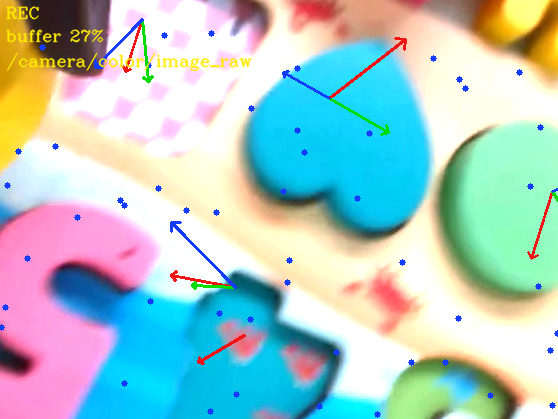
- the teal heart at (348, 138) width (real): 3.3 centimeters
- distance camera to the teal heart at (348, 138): 14.2 centimeters
